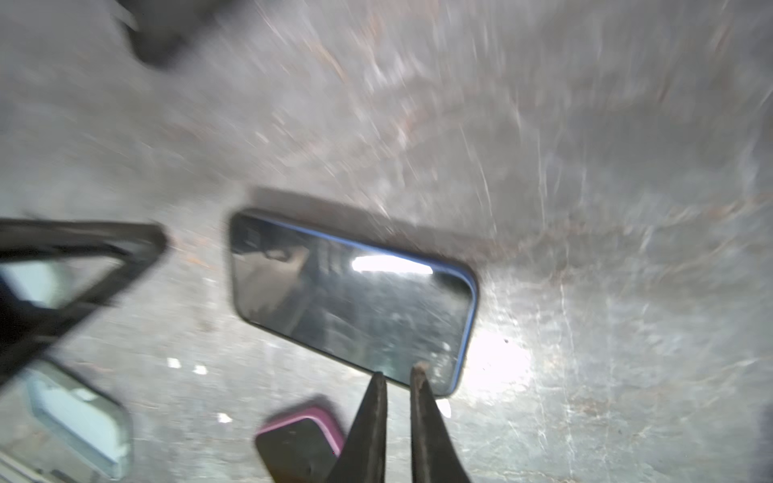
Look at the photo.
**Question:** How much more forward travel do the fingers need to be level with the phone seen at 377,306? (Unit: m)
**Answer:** 0.054 metres

